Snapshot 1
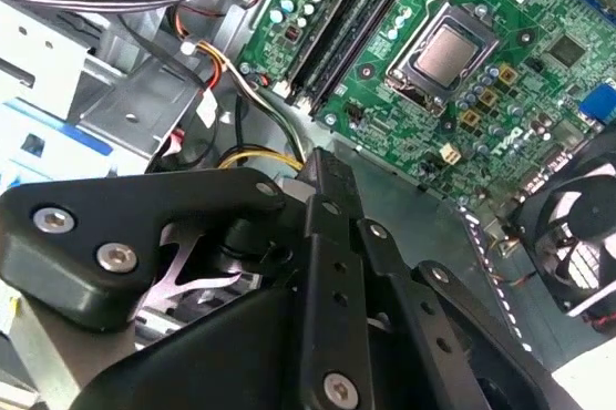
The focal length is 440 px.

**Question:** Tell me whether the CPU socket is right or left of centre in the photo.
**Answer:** right

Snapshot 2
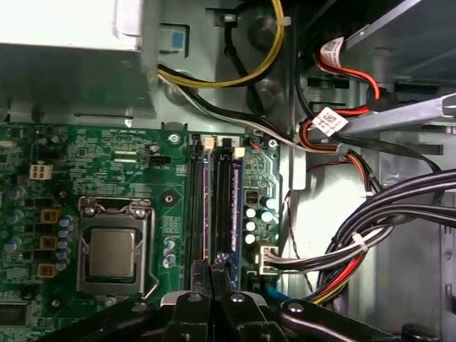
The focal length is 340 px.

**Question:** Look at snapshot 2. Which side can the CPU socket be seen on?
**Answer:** left

